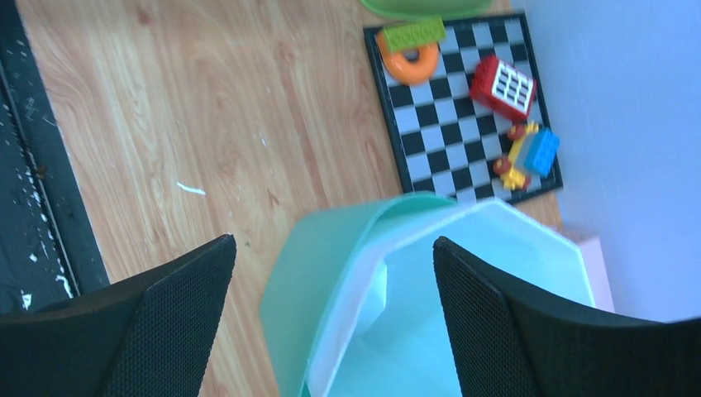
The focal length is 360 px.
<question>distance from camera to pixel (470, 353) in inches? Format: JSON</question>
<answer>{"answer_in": 4.1}</answer>
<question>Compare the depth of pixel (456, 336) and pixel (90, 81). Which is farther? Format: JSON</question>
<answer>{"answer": "pixel (90, 81)"}</answer>
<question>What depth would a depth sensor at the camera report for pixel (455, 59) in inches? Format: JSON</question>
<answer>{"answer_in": 21.8}</answer>
